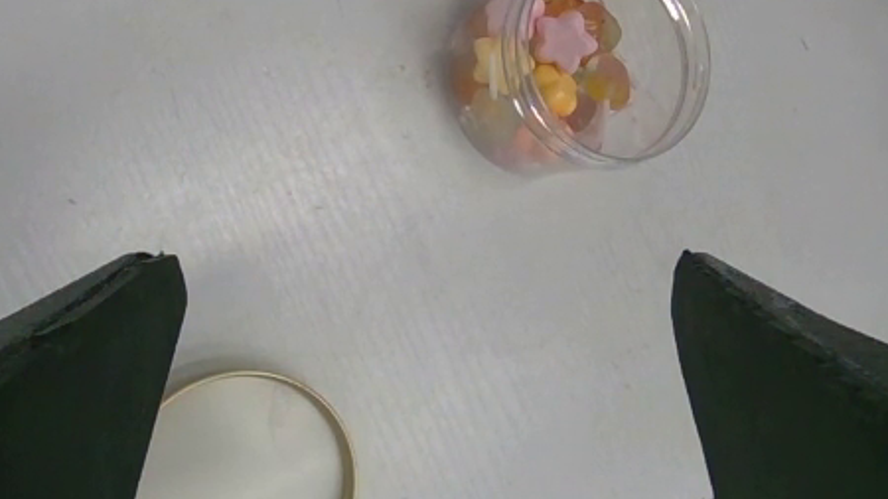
the jar located at (577, 56) distance (gripper tips):
190 mm
